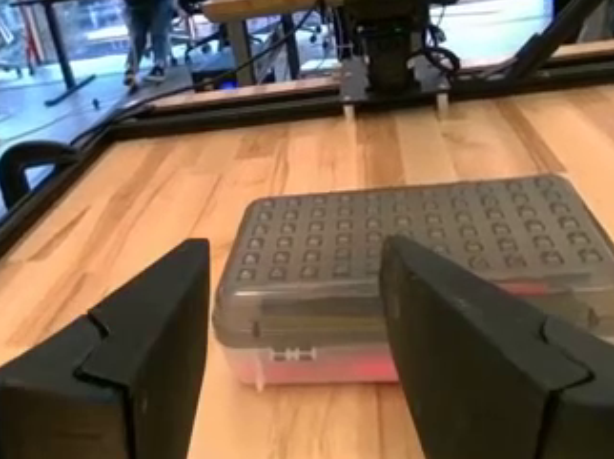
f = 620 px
How far in front of the end effector tip, along its axis, is the lid? Answer in cm.

20.6 centimetres

Relative to my fingertips, how far to the side is the lid? Answer in cm.

Right: 13.7 centimetres

